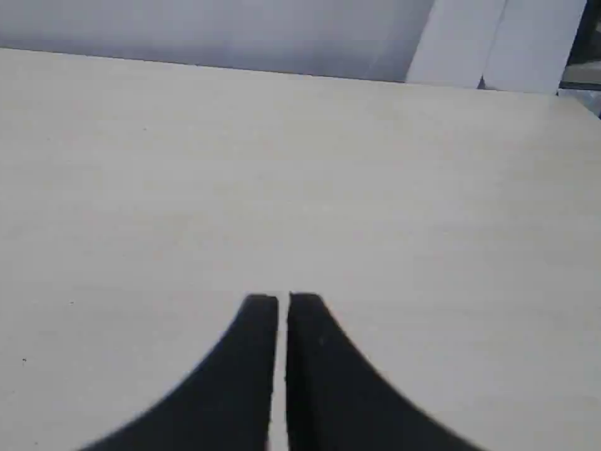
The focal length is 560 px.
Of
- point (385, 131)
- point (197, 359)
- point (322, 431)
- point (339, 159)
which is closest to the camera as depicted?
point (322, 431)

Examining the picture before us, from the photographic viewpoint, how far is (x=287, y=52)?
2.392ft

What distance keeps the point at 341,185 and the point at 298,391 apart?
424 millimetres

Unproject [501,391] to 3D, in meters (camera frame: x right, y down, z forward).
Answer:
(0.119, 0.099, 0.345)

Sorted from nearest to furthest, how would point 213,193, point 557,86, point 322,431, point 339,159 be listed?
point 322,431, point 213,193, point 339,159, point 557,86

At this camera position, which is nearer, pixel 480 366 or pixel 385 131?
pixel 480 366

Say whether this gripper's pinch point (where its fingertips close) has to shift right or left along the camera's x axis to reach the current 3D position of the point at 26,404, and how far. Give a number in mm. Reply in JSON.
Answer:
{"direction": "left", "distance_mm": 135}

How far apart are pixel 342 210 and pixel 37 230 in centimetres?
23.8

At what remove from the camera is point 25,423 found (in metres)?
0.27

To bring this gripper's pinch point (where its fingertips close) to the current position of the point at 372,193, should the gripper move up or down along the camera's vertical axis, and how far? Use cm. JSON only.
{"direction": "up", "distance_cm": 5.2}

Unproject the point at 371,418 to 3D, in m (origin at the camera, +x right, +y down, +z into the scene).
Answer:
(0.009, 0.024, 0.071)

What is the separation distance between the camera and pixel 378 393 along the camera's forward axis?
3.10 inches

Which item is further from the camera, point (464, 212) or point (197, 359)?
point (464, 212)

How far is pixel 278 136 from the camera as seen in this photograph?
0.57 meters

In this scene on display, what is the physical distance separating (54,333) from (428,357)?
22.5 cm

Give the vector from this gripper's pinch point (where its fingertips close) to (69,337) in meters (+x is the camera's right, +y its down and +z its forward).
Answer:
(-0.129, 0.041, 0.198)

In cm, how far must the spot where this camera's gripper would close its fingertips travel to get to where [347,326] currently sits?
25.0

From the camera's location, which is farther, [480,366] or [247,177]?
[247,177]

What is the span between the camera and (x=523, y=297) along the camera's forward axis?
0.42 m

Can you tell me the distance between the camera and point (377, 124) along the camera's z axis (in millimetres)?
632

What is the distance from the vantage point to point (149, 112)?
56.3 cm

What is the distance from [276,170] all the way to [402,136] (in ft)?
0.58

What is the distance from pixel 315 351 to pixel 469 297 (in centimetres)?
34.4

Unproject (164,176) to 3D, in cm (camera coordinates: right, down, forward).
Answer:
(-11.5, -4.1, 47.1)

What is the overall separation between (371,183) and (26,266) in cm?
30.1

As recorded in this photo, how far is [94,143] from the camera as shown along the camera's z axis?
1.624 ft

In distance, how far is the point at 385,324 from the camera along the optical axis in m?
0.37
